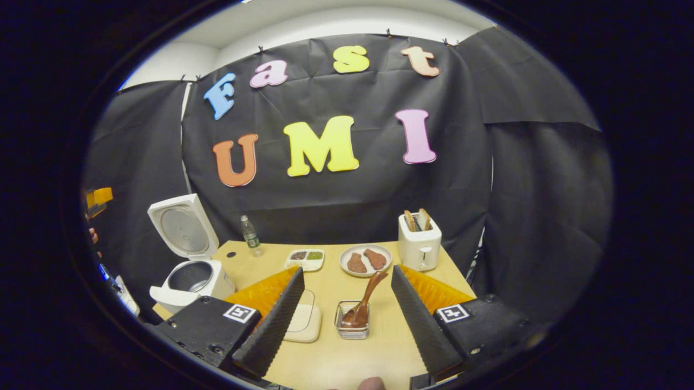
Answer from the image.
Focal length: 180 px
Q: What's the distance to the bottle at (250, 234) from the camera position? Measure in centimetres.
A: Roughly 71.4 cm.
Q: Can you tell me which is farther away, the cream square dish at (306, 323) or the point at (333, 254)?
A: The point at (333, 254).
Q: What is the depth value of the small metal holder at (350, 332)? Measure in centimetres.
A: Roughly 27.1 cm.
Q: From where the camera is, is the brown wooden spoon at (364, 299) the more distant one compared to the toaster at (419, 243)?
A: Nope.
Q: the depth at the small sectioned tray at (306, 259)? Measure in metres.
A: Roughly 0.686 m.
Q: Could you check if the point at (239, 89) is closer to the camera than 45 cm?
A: Nope.
